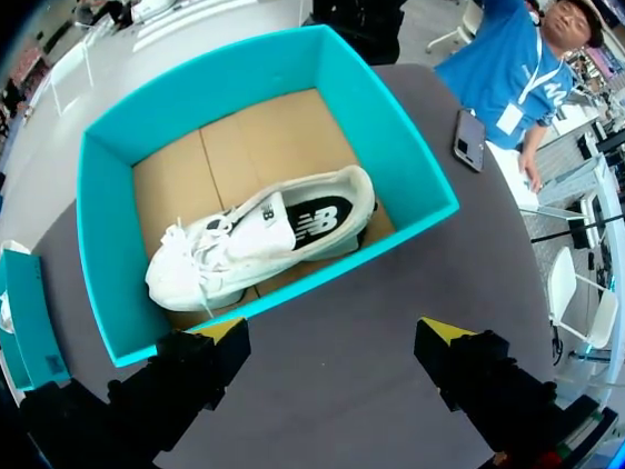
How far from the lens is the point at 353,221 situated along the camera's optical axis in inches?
8.34

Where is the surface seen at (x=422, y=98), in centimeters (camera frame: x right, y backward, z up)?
(21.9, -38.5, 28.4)

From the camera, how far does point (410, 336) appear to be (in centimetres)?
29.8

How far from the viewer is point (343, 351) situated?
0.949 ft

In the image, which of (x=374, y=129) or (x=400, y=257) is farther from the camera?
(x=400, y=257)

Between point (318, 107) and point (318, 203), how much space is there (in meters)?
0.19

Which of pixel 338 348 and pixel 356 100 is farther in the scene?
pixel 338 348

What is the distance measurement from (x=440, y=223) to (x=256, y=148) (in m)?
0.31

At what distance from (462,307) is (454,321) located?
0.03m

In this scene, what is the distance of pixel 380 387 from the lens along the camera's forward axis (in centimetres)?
28.0

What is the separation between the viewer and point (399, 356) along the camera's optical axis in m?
0.29

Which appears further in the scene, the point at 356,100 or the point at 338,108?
the point at 338,108

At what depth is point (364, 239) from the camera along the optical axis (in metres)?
0.32

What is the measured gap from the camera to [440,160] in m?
0.36

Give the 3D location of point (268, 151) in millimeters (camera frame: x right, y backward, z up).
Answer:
(-67, -329, 122)

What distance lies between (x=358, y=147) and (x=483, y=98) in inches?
22.52

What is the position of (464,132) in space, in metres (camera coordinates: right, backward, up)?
(0.297, -0.362, 0.206)

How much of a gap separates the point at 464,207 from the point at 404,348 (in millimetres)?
257

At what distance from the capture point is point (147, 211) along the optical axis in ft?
0.98

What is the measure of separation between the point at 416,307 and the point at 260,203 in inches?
10.11

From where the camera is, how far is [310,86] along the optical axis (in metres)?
0.35
